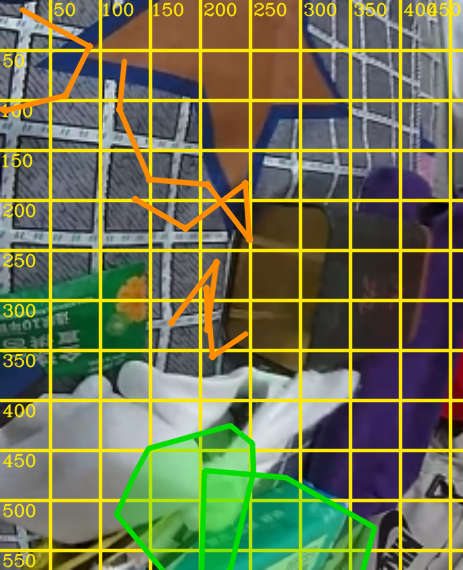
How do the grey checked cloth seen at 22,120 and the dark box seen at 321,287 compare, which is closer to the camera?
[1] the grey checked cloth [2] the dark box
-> [1] the grey checked cloth
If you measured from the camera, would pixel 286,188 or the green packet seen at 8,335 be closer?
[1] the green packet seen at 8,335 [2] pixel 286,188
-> [1] the green packet seen at 8,335
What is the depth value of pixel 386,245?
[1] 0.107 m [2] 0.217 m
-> [2] 0.217 m
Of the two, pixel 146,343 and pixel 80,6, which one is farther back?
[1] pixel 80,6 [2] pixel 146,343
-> [2] pixel 146,343
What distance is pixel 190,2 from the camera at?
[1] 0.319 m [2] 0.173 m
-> [2] 0.173 m
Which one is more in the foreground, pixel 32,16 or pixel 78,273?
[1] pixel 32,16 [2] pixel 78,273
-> [1] pixel 32,16
